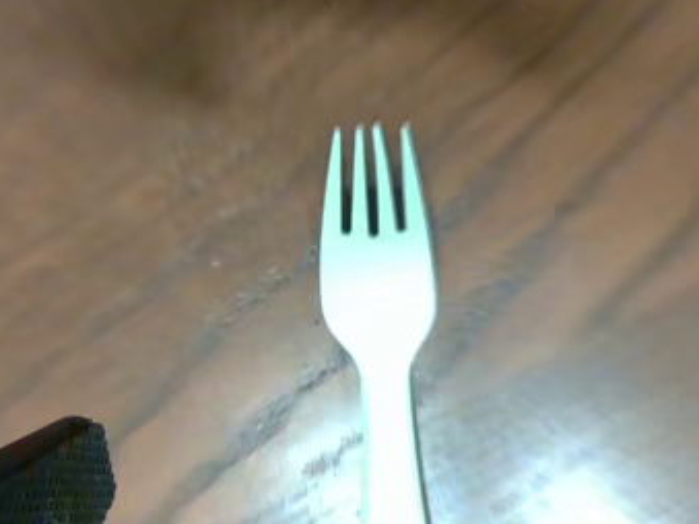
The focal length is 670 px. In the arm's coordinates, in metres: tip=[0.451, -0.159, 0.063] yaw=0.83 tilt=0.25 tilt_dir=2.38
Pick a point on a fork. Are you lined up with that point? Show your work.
Fork: pixel (374, 256)
Going straight down, the gripper lands at: (416, 322)
Offset right in the picture ≈ -0.011 m
Offset up in the picture ≈ 0.017 m
Picture right, in the arm's axes = (cos(yaw), sin(yaw)) = (cos(0.83), sin(0.83)) = (0.675, 0.738)
Picture up, in the arm's axes = (-sin(yaw), cos(yaw)) = (-0.738, 0.675)
Move = offset right · picture right + offset up · picture up = -0.011 · (0.675, 0.738) + 0.017 · (-0.738, 0.675) = (-0.020, 0.003) m
New position = tip + move = (0.451, -0.159) + (-0.020, 0.003) = (0.431, -0.156) m
Length of the move = √((-0.020)² + 0.003²) = 0.02022 m
Lined up (within 0.02 m)? 0.02022 ≥ 0.02, so no
